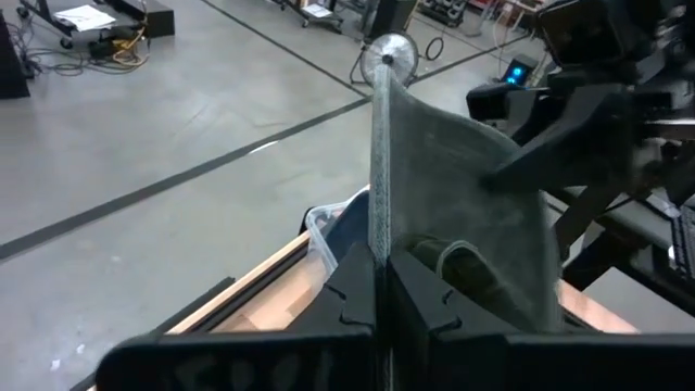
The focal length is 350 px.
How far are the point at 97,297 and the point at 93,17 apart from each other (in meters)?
2.542

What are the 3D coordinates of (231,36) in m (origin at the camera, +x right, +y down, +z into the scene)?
(-1.259, -1.722, 3.700)

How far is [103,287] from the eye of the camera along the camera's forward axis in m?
1.445

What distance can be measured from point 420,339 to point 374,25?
16.135 ft

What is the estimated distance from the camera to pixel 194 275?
5.252 feet

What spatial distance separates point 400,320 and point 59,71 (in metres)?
3.278

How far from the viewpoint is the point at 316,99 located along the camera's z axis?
124.60 inches

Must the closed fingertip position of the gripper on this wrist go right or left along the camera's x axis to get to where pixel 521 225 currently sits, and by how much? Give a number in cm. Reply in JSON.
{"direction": "right", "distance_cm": 8.6}

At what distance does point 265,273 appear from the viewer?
25.02 inches

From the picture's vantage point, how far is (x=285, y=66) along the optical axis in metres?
3.500

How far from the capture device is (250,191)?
2104mm

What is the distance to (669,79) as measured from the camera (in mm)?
205

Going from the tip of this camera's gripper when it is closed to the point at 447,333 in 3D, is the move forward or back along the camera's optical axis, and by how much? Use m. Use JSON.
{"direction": "back", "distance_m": 0.052}

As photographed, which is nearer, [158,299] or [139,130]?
[158,299]

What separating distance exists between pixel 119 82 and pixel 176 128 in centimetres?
68.6

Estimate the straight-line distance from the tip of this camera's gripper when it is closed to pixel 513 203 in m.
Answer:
0.124

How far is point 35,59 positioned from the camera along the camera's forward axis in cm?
247.6

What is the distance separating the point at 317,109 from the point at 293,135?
0.515 meters

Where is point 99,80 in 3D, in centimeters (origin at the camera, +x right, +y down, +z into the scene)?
(-180.6, -84.8, 249.8)

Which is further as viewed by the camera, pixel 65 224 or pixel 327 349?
pixel 65 224

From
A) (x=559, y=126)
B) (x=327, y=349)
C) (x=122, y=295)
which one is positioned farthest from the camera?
(x=122, y=295)

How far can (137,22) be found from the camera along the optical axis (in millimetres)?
2951

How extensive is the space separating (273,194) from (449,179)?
2025 mm

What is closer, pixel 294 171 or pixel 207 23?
pixel 294 171

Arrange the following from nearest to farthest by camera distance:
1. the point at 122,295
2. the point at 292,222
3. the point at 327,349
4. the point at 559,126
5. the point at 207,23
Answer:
the point at 327,349 → the point at 559,126 → the point at 122,295 → the point at 292,222 → the point at 207,23

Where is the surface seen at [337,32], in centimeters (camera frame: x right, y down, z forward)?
(-18.0, -223.4, 468.7)

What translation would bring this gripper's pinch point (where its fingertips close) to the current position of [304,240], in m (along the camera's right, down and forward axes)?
(-0.103, 0.065, 0.602)
